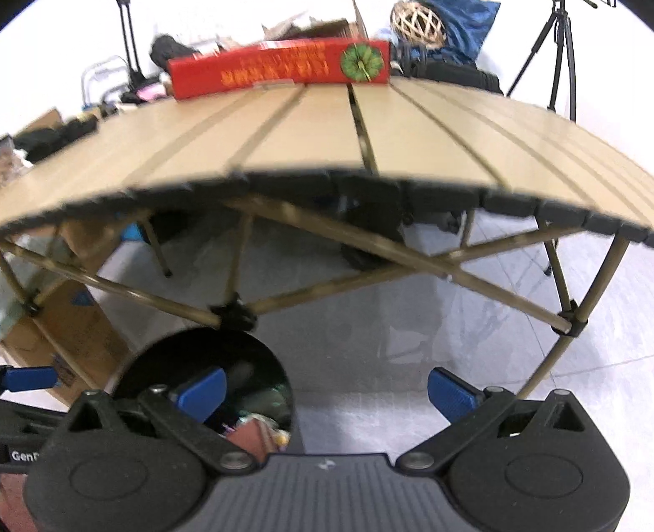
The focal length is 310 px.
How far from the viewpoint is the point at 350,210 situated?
79.9 cm

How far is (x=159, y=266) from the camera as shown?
894 millimetres

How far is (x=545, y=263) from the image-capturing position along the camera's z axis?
0.859 meters

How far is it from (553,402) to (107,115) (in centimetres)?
103.2

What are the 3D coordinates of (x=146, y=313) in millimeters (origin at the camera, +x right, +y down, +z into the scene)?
(-498, 120, 743)

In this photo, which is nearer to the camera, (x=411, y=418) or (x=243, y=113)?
(x=243, y=113)

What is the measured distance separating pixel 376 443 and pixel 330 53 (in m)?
0.631

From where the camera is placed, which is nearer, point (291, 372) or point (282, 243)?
point (291, 372)

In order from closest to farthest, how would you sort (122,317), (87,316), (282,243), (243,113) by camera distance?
(243,113)
(87,316)
(122,317)
(282,243)

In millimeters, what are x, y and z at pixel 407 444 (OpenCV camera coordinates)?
(146, 317, 477)

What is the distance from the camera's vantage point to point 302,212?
218 millimetres

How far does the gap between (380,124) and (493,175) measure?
0.090 meters

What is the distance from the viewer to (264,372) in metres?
0.346

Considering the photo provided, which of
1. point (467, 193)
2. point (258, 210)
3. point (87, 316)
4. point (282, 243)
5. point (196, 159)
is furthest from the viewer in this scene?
point (282, 243)

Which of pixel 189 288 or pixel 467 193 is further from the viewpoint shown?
pixel 189 288

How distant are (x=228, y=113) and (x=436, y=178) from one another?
216mm

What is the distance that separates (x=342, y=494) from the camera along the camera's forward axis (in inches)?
1.70

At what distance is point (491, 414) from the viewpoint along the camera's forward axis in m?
0.068

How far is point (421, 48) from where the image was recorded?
1.647 feet

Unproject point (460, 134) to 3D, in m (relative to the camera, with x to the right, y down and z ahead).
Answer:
(0.087, -0.089, 0.179)

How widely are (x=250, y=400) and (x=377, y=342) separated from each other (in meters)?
0.336

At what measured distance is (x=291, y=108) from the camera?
238 millimetres

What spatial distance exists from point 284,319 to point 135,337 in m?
0.401
